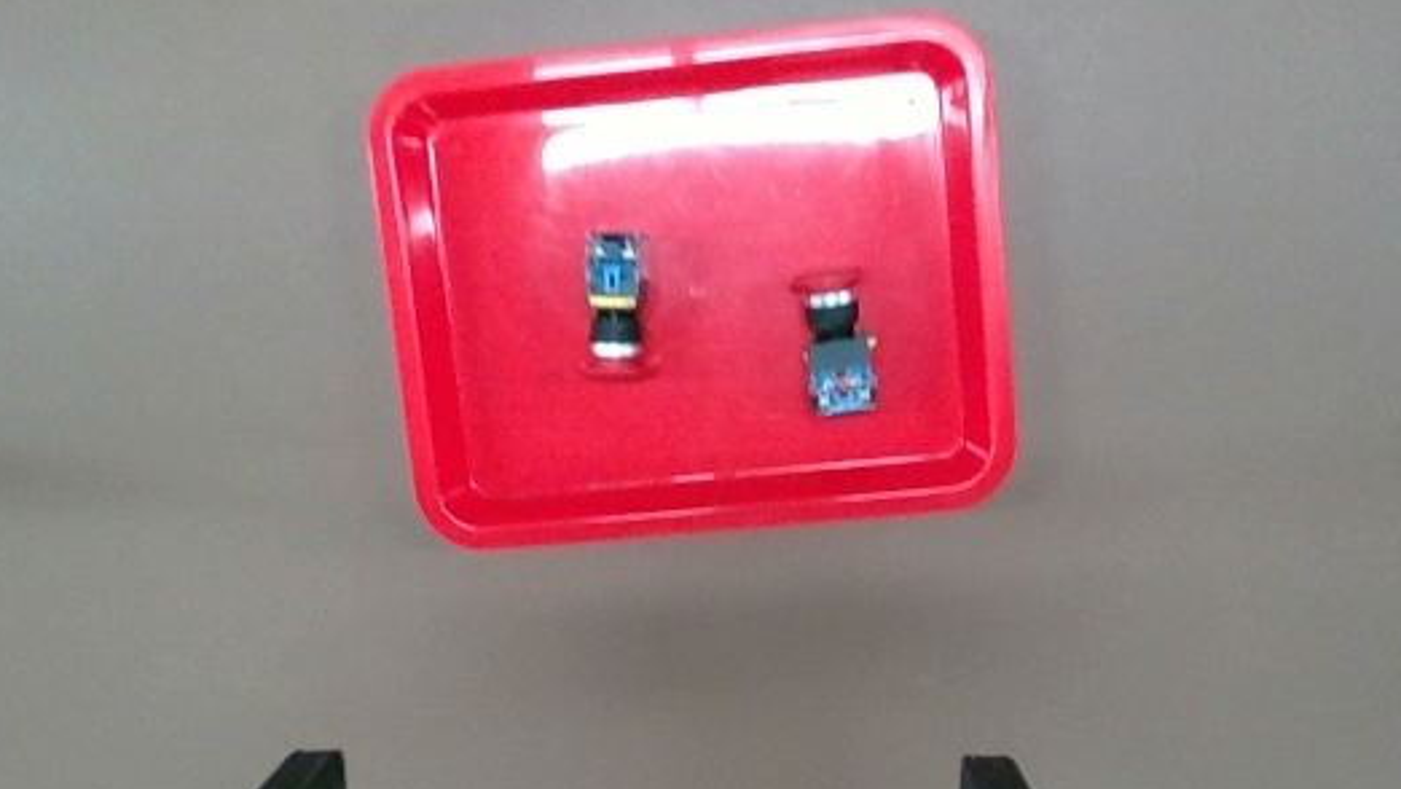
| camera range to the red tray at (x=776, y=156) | 575 millimetres |
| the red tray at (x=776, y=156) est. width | 329 millimetres |
